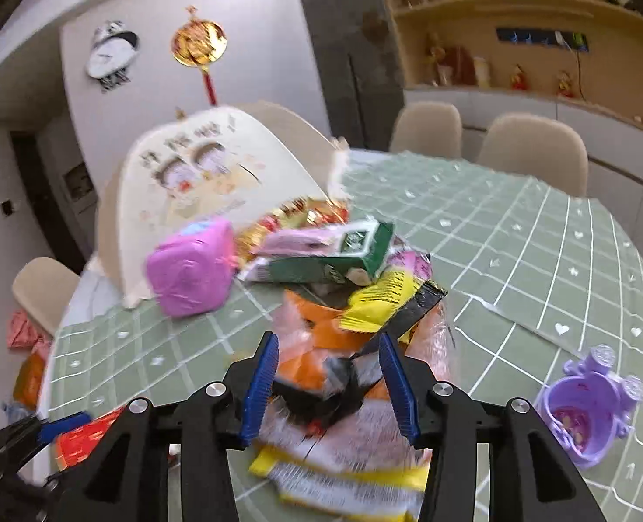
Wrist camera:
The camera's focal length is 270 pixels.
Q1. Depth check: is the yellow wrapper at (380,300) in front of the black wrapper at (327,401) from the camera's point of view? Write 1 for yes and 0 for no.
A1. 0

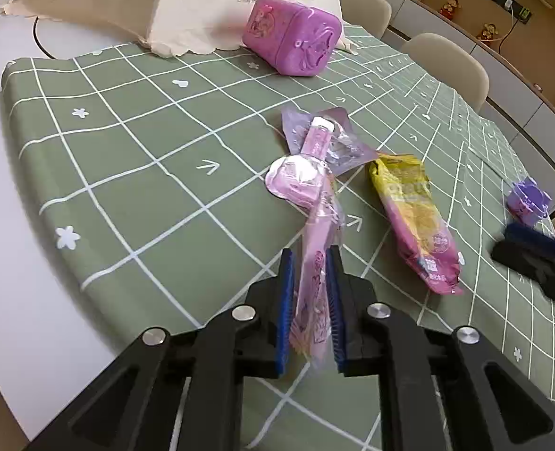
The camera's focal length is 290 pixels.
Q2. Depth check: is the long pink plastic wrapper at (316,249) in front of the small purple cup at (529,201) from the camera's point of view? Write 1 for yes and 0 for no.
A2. 1

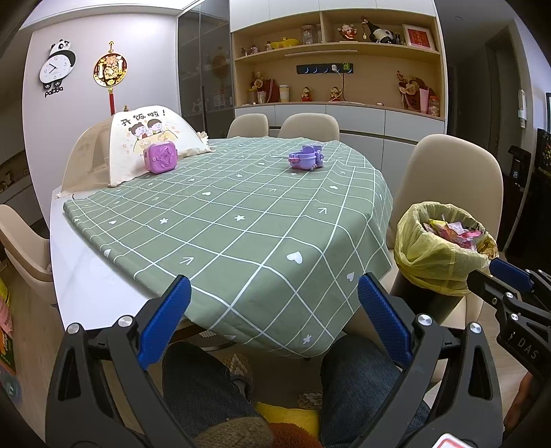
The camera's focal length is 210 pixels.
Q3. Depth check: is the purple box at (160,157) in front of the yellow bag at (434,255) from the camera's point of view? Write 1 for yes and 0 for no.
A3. 0

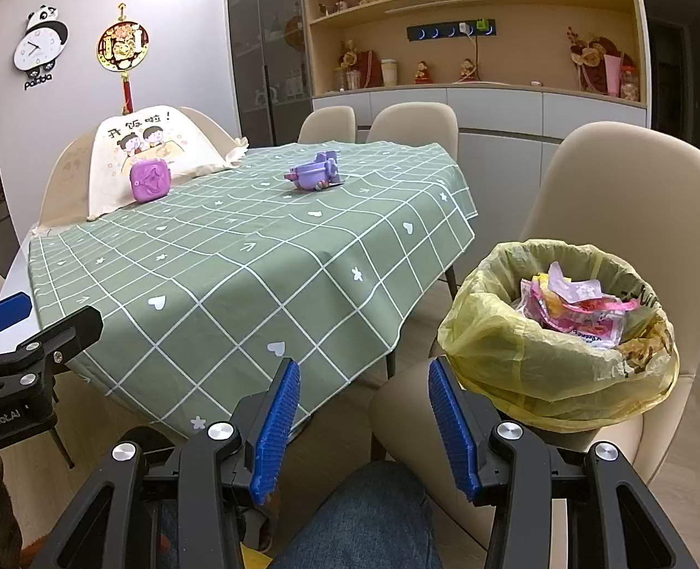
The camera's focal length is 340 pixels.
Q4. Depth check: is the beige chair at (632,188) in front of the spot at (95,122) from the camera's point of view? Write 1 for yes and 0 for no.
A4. 1

